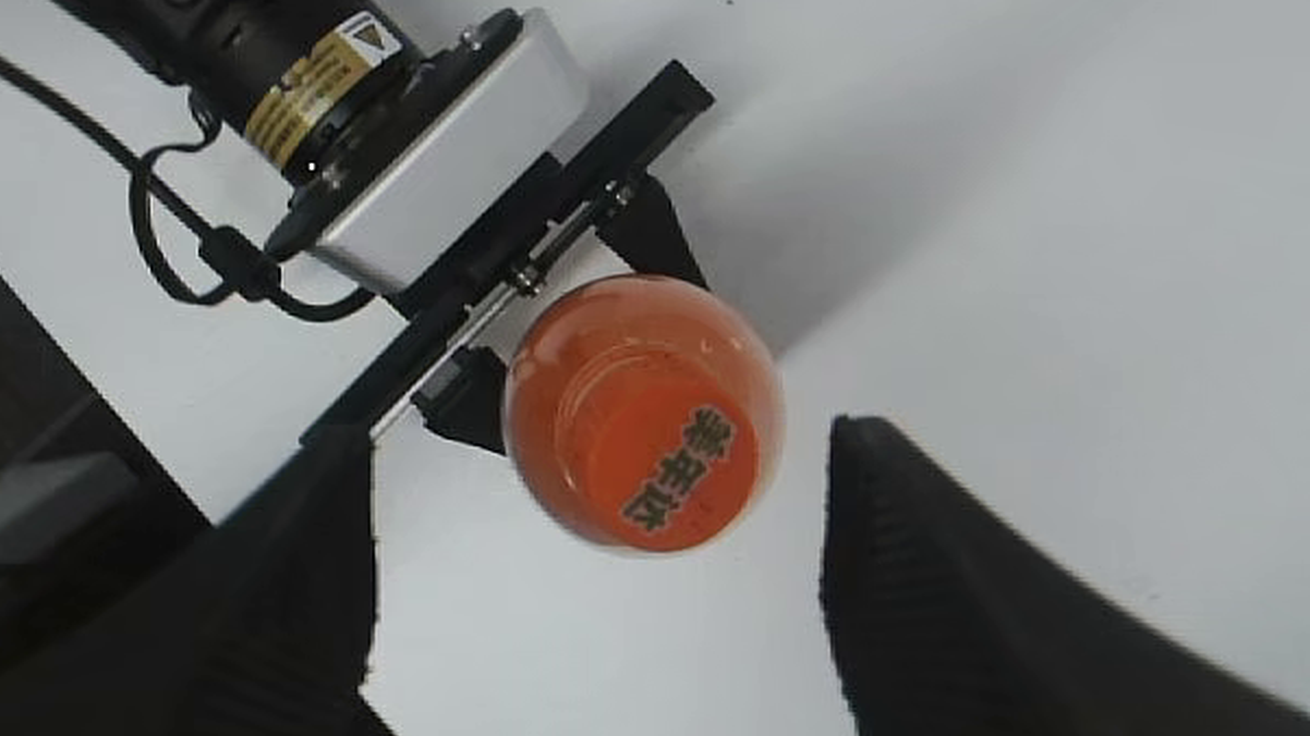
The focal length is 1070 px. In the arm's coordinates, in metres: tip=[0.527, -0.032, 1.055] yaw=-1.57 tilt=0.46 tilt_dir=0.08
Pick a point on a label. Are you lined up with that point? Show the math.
Label: at (358, 46)
Where the gripper would land: (613, 451)
Error right in the picture: about -0.072 m
Error up in the picture: about 0.096 m
Picture right, in the arm's axes = (cos(yaw), sin(yaw)) = (cos(-1.57), sin(-1.57)) = (0.001, -1.000)
Picture up, in the arm's axes = (-sin(yaw), cos(yaw)) = (1.000, 0.001)
Move = error right * picture right + error up * picture up = -0.072 * (0.001, -1.000) + 0.096 * (1.000, 0.001) = (0.096, 0.072) m
New position = tip + move = (0.527, -0.032) + (0.096, 0.072) = (0.623, 0.040) m
Length of the move = sqrt(0.096^2 + 0.072^2) = 0.120 m
Lined up (within 0.02 m)? 0.120 >= 0.02, so no
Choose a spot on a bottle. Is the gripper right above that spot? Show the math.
Bottle: at (644, 390)
Where the gripper would land: (613, 451)
Error right in the picture: about 0.005 m
Error up in the picture: about 0.009 m
Picture right, in the arm's axes = (cos(yaw), sin(yaw)) = (cos(-1.57), sin(-1.57)) = (0.001, -1.000)
Picture up, in the arm's axes = (-sin(yaw), cos(yaw)) = (1.000, 0.001)
Move = error right * picture right + error up * picture up = 0.005 * (0.001, -1.000) + 0.009 * (1.000, 0.001) = (0.009, -0.005) m
New position = tip + move = (0.527, -0.032) + (0.009, -0.005) = (0.536, -0.037) m
Length of the move = sqrt(0.009^2 + (-0.005)^2) = 0.010 m
Lined up (within 0.02 m)? 0.010 < 0.02, so yes
